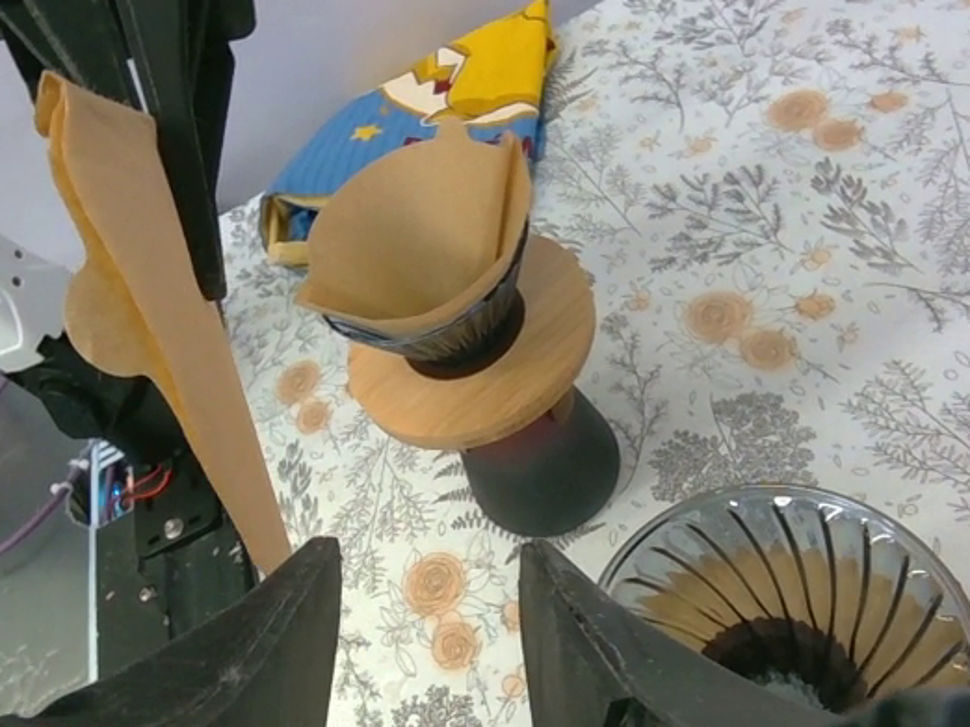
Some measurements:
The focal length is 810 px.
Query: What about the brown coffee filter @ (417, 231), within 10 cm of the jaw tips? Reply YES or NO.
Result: NO.
